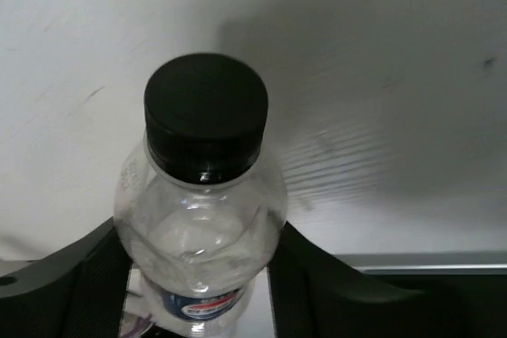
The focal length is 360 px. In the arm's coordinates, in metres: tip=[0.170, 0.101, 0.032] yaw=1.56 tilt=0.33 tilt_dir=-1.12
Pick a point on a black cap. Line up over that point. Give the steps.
Black cap: pixel (206, 114)
Going straight down, the gripper lands at: (201, 214)
Offset right in the picture ≈ 0.007 m
Offset up in the picture ≈ 0.077 m
Picture right, in the arm's axes = (cos(yaw), sin(yaw)) = (cos(1.56), sin(1.56)) = (0.011, 1.000)
Picture up, in the arm's axes = (-sin(yaw), cos(yaw)) = (-1.000, 0.011)
Move = offset right × picture right + offset up × picture up = 0.007 × (0.011, 1.000) + 0.077 × (-1.000, 0.011) = (-0.077, 0.008) m
New position = tip + move = (0.170, 0.101) + (-0.077, 0.008) = (0.093, 0.109) m
Distance to move = √((-0.077)² + 0.008²) = 0.077 m
Lined up before the move (within 0.02 m)? 0.077 ≥ 0.02, so no
